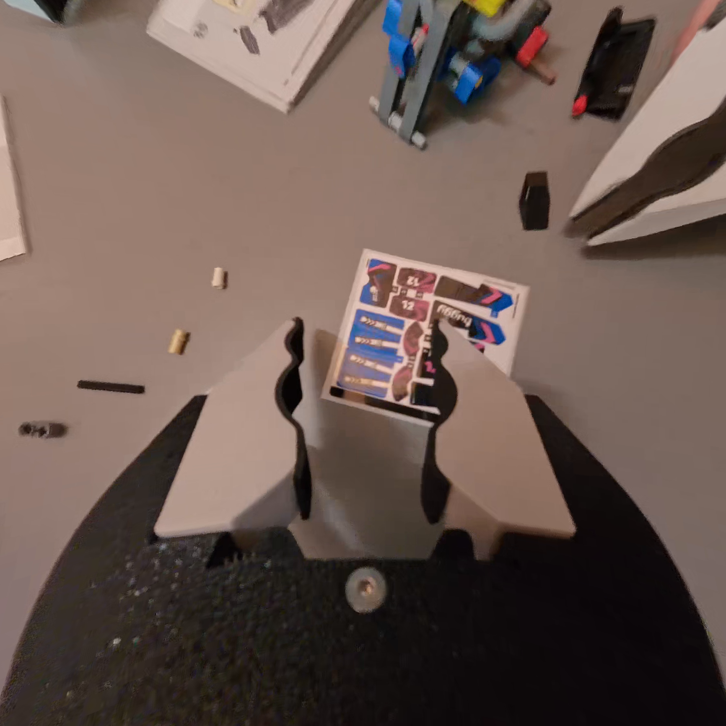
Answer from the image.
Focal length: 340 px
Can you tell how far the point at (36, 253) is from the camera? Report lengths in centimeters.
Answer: 18.5 cm.
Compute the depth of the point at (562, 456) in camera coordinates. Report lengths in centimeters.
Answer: 7.6 cm.
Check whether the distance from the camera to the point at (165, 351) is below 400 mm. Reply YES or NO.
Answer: YES.
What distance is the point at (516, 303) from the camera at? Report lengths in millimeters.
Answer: 165 mm.
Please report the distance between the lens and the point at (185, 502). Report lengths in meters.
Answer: 0.067 m.
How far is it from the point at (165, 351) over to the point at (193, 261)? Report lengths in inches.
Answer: 1.9 in.
